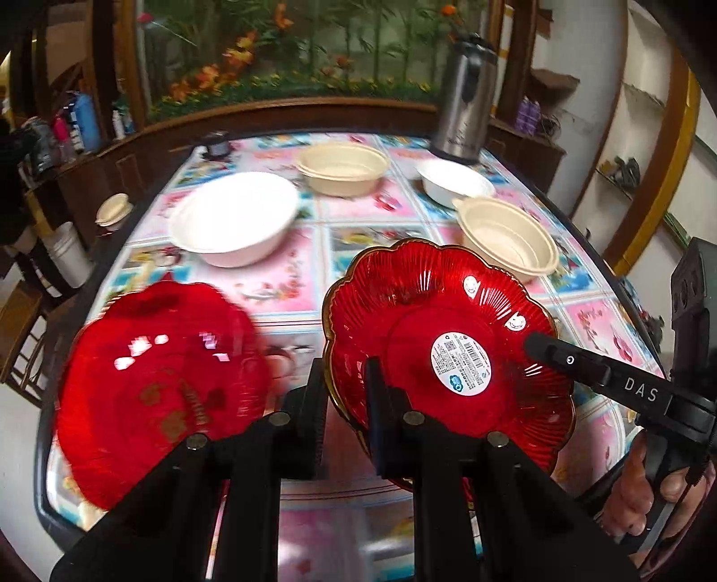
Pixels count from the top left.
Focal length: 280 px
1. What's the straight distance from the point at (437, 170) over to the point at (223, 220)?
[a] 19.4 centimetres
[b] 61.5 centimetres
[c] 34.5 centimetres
c
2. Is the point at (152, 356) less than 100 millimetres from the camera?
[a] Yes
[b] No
b
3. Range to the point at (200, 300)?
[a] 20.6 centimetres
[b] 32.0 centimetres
a
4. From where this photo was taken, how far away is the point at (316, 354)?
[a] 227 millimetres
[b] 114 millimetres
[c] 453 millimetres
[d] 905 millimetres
a
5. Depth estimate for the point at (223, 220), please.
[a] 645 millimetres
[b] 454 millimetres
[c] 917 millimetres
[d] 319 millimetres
d
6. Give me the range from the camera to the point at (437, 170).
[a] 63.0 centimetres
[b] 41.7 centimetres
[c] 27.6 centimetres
b
